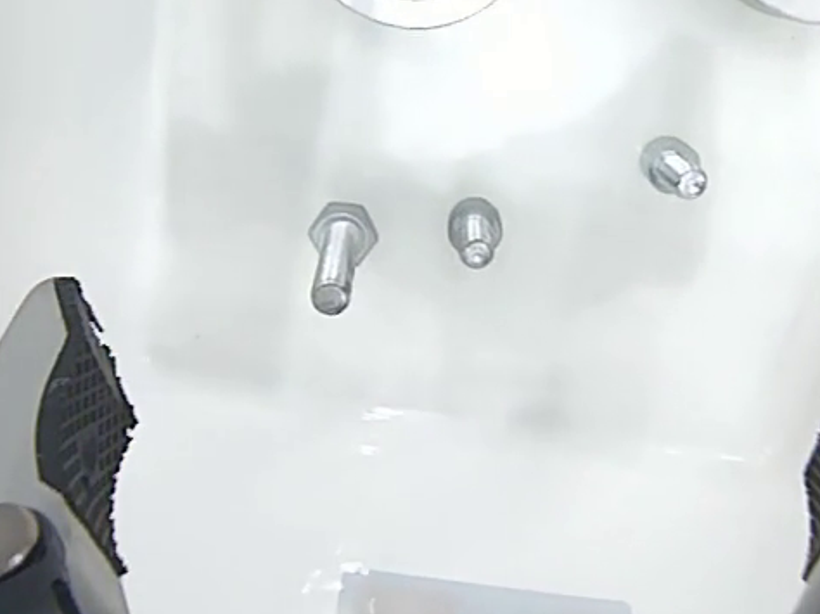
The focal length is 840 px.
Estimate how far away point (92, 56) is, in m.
0.18
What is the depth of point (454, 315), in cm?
20.6
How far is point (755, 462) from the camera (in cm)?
22.9
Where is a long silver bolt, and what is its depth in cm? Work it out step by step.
Position in the image: (343, 234)
Edges: (344, 203), (344, 310)
Size in the image = 310 − 203 = 107 px
Actual size ≈ 2.5 cm
Distance = focal length × actual size ÷ size in the image = 840 × 2.5 ÷ 107 = 19.6 cm
